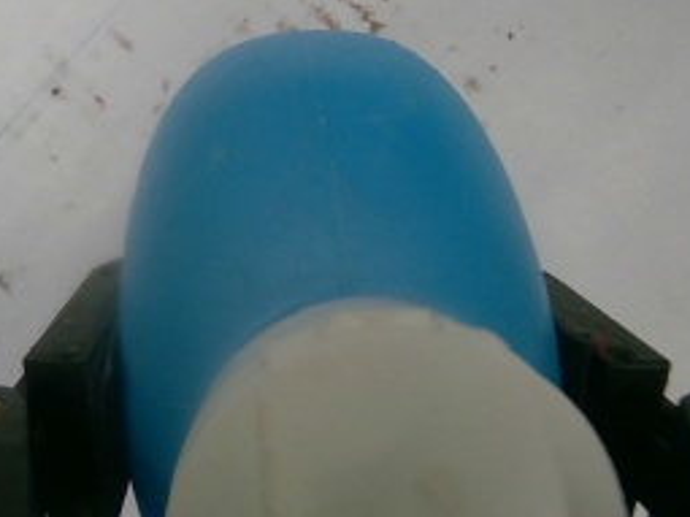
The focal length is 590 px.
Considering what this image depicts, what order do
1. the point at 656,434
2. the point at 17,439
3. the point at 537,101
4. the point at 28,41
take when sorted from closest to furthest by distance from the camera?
the point at 17,439, the point at 656,434, the point at 28,41, the point at 537,101

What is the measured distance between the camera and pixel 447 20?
22.8cm

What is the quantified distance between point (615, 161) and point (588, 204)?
0.019 m

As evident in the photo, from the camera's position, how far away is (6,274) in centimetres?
21.1

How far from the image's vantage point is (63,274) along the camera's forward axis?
8.43 inches

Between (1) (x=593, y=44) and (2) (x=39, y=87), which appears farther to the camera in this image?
(1) (x=593, y=44)

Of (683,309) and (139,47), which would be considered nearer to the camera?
(139,47)

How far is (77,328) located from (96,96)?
0.162m

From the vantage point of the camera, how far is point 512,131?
0.771ft

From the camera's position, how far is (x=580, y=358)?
0.089 metres

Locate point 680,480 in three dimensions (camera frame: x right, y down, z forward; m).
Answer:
(0.037, 0.025, 0.072)

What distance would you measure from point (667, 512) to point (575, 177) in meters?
0.183

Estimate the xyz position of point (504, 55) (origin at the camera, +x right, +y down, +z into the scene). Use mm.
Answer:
(59, -76, 232)

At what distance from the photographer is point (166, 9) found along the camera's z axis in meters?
0.212

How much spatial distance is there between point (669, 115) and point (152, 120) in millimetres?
196

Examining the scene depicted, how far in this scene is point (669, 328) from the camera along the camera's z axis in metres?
0.250

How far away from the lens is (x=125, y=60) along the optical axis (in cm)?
21.2

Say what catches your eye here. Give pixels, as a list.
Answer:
- blue bottle (331, 244)
- white cap (391, 461)
